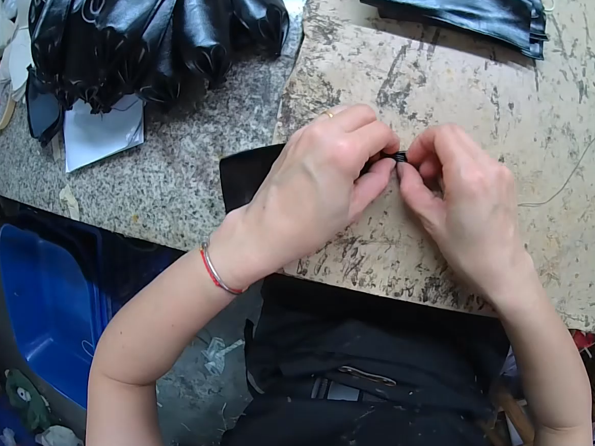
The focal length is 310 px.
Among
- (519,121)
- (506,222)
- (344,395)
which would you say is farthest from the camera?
(344,395)

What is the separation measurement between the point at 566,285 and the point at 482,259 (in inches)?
6.06

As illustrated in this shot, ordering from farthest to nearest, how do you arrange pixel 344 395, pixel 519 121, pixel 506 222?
pixel 344 395
pixel 519 121
pixel 506 222

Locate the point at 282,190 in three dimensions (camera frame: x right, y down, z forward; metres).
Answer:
(-0.009, -0.019, 0.185)

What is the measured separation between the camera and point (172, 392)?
1.156 meters

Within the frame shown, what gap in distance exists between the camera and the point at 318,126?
17.9 centimetres

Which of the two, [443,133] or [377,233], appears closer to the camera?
[443,133]

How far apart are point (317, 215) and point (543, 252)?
0.218 metres

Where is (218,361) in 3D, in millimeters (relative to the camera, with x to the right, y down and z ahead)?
(-315, 526, 1097)

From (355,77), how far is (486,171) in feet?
0.421

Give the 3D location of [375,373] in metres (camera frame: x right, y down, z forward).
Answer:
(0.072, 0.144, 0.269)

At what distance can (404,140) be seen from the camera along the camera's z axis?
0.232m

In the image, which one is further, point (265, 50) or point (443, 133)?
point (265, 50)

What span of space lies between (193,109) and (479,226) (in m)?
0.246

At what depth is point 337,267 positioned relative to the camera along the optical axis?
25.7cm

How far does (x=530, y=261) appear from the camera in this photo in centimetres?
17.9

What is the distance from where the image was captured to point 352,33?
224mm

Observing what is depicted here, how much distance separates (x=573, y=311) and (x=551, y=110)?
207 millimetres

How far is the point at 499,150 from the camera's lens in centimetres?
21.8

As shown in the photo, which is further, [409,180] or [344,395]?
[344,395]

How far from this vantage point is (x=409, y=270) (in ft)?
0.810

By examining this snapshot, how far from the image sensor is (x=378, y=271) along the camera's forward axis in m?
0.251

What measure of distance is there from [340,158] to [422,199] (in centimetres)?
7.5
